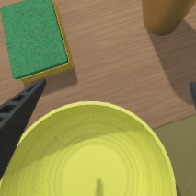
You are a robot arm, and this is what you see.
How far apart, point to point, are the surface at (104, 44) and the bowl at (88, 167) in millimeters? Number only. 138
Is the sponge at (35, 39) nearer than 300 mm to the camera or not? Yes
Which is farther out, the surface at (159, 149) or the surface at (183, 21)? surface at (183, 21)
From where this photo was taken, how far away is the bowl at (88, 167) in millimeters? Number only. 214
What's the range from the camera to the surface at (118, 67) in millimeters? Number only. 223
Which lies at a shorter distance from the camera: the surface at (33, 126) or the surface at (104, 44)? surface at (33, 126)
What is the distance between the camera and the surface at (172, 136) in millimeters? Number only. 206
Where along the depth axis is the surface at (167, 112), counting from the camera in millimeters? Number only. 208
